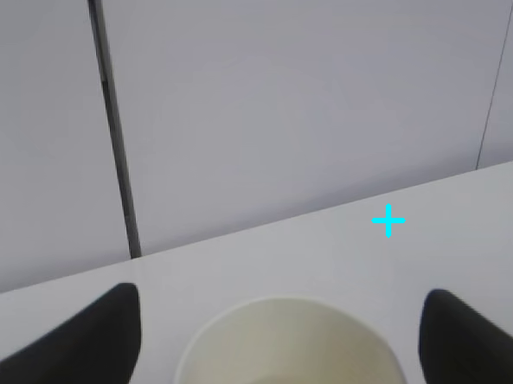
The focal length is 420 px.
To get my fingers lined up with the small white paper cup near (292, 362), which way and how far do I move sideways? right: 0.4 cm
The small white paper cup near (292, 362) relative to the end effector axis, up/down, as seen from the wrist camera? down: 5.5 cm
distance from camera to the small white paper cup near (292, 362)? 17.9 cm
